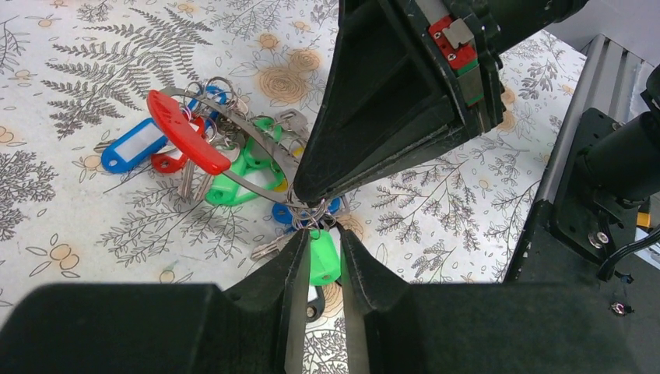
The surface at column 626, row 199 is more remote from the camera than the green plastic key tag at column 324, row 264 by eleven centimetres.
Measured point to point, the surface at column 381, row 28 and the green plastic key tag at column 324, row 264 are twelve centimetres apart.
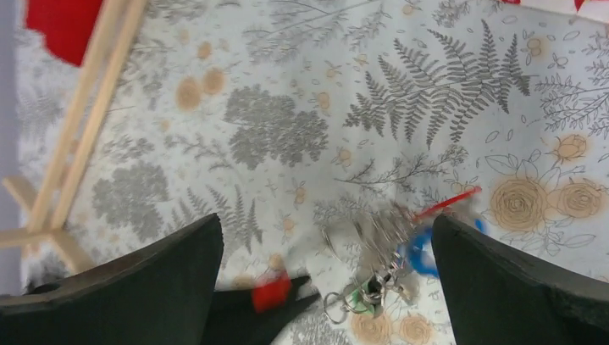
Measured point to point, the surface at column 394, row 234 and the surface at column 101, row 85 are forty-two centimetres apart.
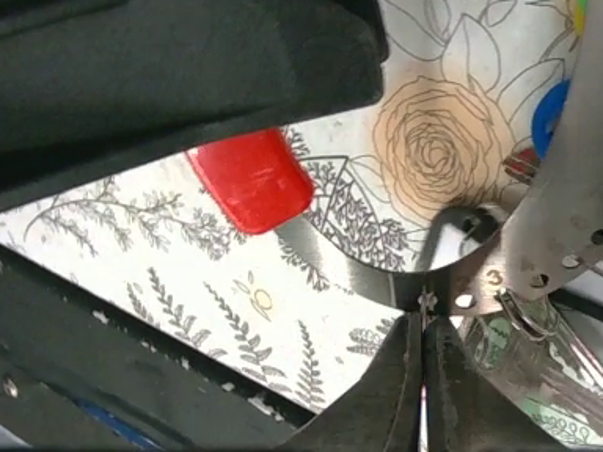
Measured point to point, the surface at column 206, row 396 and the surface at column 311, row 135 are thirteen centimetres apart.
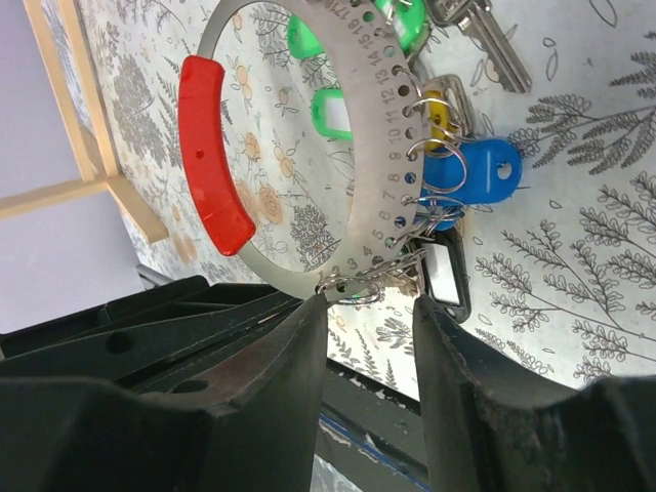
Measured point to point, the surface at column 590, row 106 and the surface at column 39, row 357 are nineteen centimetres apart.
